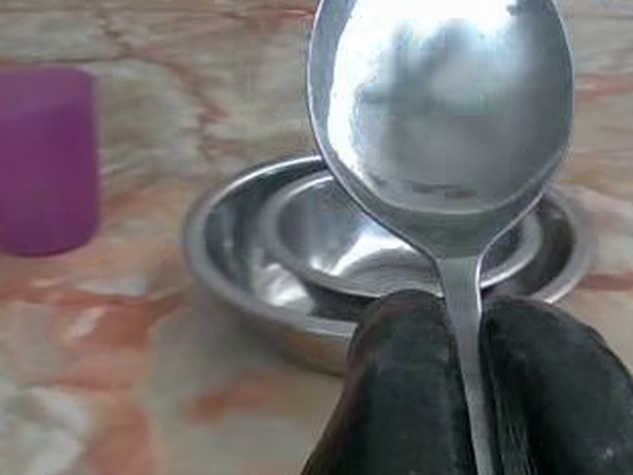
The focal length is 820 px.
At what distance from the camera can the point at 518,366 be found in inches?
3.03

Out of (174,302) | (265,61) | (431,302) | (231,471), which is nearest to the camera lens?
(431,302)

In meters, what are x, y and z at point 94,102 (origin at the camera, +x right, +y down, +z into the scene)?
(-0.109, -0.067, 0.415)

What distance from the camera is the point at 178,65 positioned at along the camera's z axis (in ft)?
2.423

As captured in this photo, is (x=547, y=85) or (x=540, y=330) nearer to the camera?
(x=540, y=330)

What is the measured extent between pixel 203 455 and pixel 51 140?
0.596ft

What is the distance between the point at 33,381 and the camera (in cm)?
33.4

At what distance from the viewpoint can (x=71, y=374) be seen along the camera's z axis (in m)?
0.337

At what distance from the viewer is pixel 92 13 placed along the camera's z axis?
912mm

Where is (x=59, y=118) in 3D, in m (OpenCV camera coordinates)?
(-0.119, -0.056, 0.394)

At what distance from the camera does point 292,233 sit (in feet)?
1.212

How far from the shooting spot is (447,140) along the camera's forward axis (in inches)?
5.11

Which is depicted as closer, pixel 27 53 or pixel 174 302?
pixel 174 302

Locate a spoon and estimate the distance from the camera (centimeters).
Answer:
[439, 67], 13.2 centimeters

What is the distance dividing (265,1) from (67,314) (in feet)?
2.167

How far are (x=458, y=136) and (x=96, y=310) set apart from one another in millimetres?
282

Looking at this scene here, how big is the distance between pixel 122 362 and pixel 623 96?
48.0 centimetres

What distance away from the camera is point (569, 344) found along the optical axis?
0.077 metres
